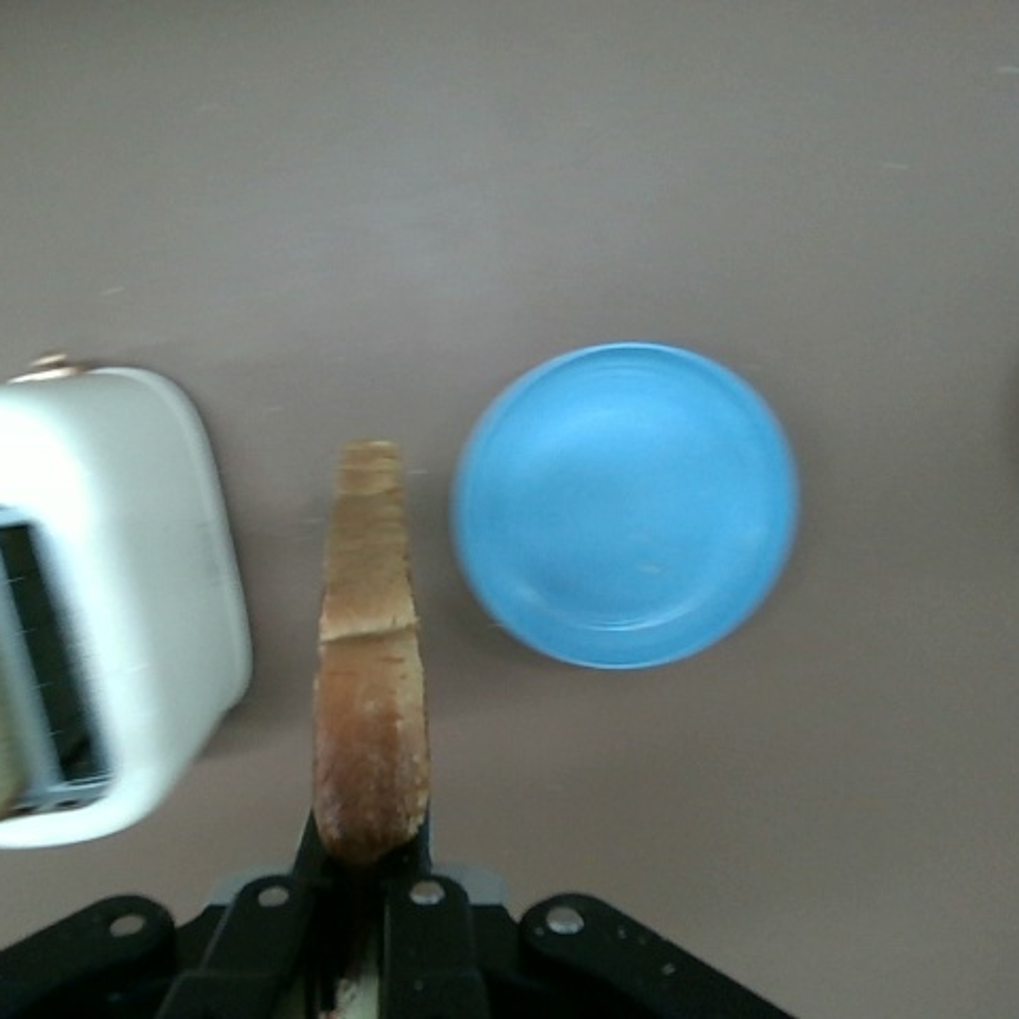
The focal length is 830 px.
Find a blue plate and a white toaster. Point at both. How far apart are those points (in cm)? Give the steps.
Blue plate: pixel (623, 493), depth ≈ 50.3 cm
White toaster: pixel (66, 493), depth ≈ 36.0 cm
Difference in the image plane ≈ 27.9 cm
Depth difference = 50.3 - 36.0 = 14.3 cm
Total distance = √(difference in the image plane² + depth difference²) = √(27.9² + 14.3²) = 31.4 cm
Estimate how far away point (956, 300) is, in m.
0.48
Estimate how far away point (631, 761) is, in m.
0.55
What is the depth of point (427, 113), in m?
0.47
